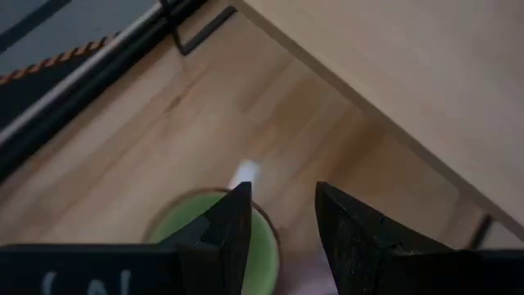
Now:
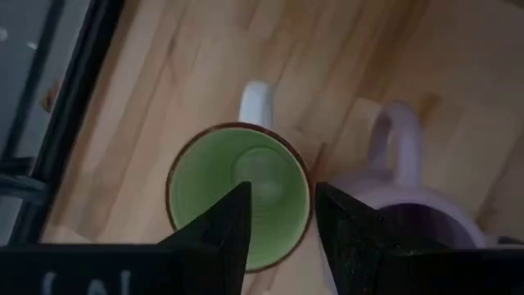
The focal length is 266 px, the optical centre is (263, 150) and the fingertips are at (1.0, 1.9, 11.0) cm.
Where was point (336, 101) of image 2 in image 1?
[303, 190]
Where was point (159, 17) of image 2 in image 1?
[172, 76]
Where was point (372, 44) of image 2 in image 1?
[339, 156]
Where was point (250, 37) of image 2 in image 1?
[245, 119]
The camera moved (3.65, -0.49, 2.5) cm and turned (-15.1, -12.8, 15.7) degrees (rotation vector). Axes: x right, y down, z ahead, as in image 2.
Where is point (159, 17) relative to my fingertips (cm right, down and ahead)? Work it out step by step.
Match in image 1: (172, 76)
Lens distortion: small
With the camera's turn undone = (172, 76) rotated by (15.1, 12.8, -15.7) degrees = (202, 22)
Disparity in x = 202 - 159 = 43 px
Pixels from centre = 202 - 263 = -61 px
Depth = (focal length × move right - pixels from centre × move ahead) / disparity = (266 × 3.65 - (-61) × 2.5) / 43 = (970.9 - (-152.5)) / 43 = 1123.4 / 43 = 26.1 cm
Right of the camera ≈ -10.3 cm
Down from the camera ≈ -13.2 cm
Offset = (right, down, depth) - fingertips = (-10.3, -13.2, 26.1) - (1.0, 1.9, 11.0) = (-11.3, -15.1, 15.1) cm
Between the fingers? no
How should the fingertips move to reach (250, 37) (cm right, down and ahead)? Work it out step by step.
Match in image 1: (245, 119)
Lens distortion: small
With the camera's turn undone = (245, 119) rotated by (15.1, 12.8, -15.7) degrees = (287, 42)
Disparity in x = 287 - 250 = 37 px
Pixels from centre = 287 - 263 = 24 px
Depth = (focal length × move right - pixels from centre × move ahead) / disparity = (266 × 3.65 - 24 × 2.5) / 37 = (970.9 - 60) / 37 = 910.9 / 37 = 24.6 cm
Right of the camera = (x - centre x) × depth / focal length = (250 - 263) × 24.6 / 266 = -1.2 cm
Down from the camera = (y - centre y) × depth / focal length = (37 - 150) × 24.6 / 266 = -10.5 cm
Offset = (right, down, depth) - fingertips = (-1.2, -10.5, 24.6) - (1.0, 1.9, 11.0) = (-2.2, -12.4, 13.6) cm
Between the fingers? no
